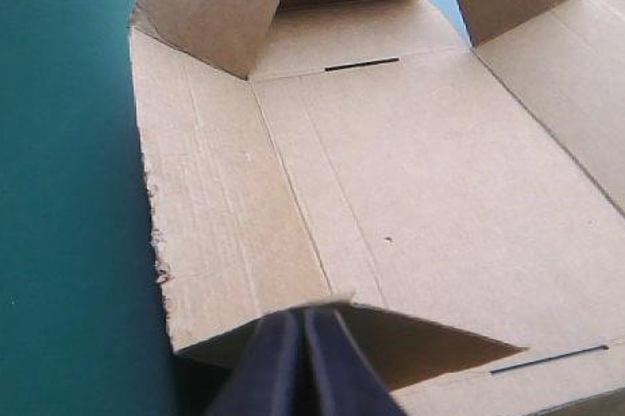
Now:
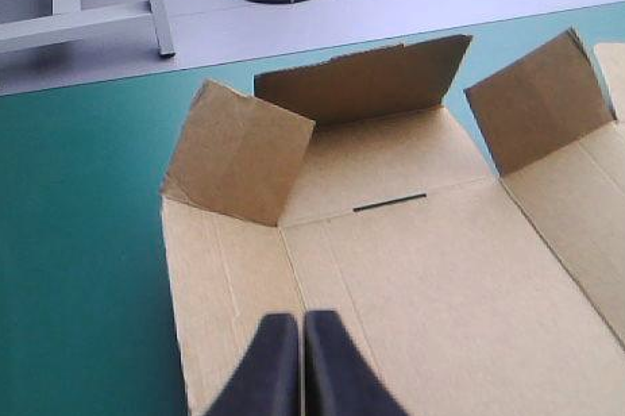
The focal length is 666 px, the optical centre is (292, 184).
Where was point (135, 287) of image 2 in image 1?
[102, 123]
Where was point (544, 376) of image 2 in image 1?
[506, 196]
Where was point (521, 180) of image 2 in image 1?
[493, 47]
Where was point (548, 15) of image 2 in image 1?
out of view
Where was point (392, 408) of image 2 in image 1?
on the gripper
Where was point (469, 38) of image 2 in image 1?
out of view
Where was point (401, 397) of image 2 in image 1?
[363, 207]
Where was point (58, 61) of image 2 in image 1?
hidden
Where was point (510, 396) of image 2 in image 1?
[472, 209]
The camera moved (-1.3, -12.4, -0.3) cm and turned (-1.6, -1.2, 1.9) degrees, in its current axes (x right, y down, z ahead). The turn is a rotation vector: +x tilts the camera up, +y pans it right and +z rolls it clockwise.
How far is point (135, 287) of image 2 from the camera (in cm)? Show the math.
Match in image 1: (102, 123)
Lens distortion: small
Corrected for the turn = (102, 123) rotated by (1.6, 1.2, -1.9) degrees = (114, 111)
Parallax in y = 111 - 287 = -176 px
Pixels from centre = 111 - 184 = -73 px
Depth = (focal length * move down - pixels from centre * move ahead) / parallax = (666 * (-12.4) - (-73) * (-0.3)) / (-176) = (-8258.4 - 21.9) / (-176) = -8280.3 / (-176) = 47.0 cm
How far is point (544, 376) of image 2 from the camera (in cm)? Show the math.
Match in image 1: (506, 196)
Lens distortion: small
Corrected for the turn = (506, 196) rotated by (1.6, 1.2, -1.9) degrees = (521, 170)
Parallax in y = 170 - 376 = -206 px
Pixels from centre = 170 - 184 = -14 px
Depth = (focal length * move down - pixels from centre * move ahead) / parallax = (666 * (-12.4) - (-14) * (-0.3)) / (-206) = (-8258.4 - 4.2) / (-206) = -8262.6 / (-206) = 40.1 cm
